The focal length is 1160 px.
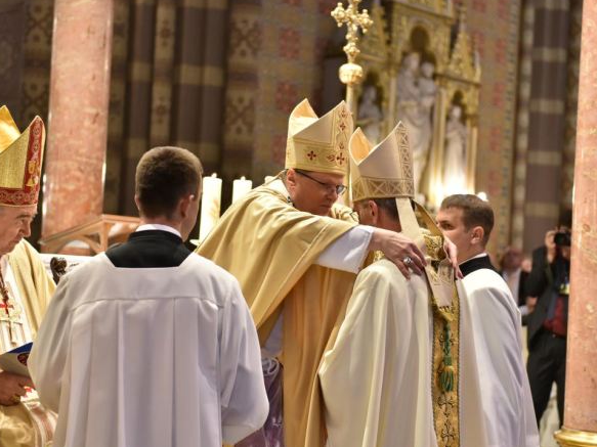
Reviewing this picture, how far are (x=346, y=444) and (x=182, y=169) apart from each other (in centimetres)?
122

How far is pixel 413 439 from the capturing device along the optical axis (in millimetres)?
3784

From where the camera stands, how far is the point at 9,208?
406 cm

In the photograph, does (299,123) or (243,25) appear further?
(243,25)

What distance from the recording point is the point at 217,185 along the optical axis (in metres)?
6.19

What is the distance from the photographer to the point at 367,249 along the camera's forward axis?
3.85 m

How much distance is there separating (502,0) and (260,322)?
11.5 meters

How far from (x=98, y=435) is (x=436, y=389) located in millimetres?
1344

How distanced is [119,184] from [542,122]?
20.5 feet

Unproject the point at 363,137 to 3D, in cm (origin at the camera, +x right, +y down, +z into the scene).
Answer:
(24, -32, 435)

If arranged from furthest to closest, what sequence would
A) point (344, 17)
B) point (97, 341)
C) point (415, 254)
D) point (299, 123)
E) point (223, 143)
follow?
point (223, 143) → point (344, 17) → point (299, 123) → point (415, 254) → point (97, 341)

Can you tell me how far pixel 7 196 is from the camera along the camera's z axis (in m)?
4.06

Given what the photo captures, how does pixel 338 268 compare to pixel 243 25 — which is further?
pixel 243 25

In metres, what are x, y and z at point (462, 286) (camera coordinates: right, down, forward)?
(0.57, 0.22, 4.03)

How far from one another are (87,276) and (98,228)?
186 inches

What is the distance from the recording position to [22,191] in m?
4.08

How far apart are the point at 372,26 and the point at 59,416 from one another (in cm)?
940

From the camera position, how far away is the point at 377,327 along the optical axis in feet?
12.3

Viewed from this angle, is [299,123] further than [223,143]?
No

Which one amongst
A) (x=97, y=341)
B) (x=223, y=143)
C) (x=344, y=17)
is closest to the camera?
(x=97, y=341)

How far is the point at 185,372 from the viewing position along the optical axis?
9.98ft

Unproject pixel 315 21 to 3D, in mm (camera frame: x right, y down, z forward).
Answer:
(185, -2145, 12332)

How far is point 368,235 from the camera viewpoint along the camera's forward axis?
384 centimetres
